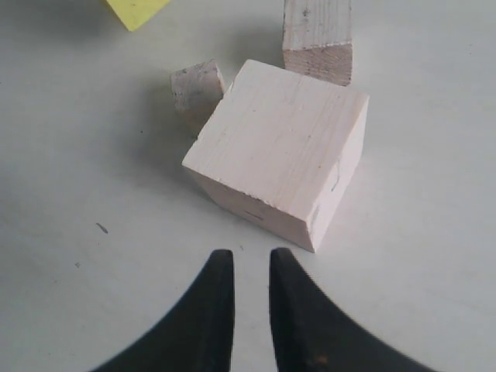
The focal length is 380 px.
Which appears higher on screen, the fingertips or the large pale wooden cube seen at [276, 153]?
The large pale wooden cube seen at [276, 153].
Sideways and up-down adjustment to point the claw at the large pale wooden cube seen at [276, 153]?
16mm to the right; 10mm up.
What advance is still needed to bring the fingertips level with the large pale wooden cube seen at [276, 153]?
100mm.
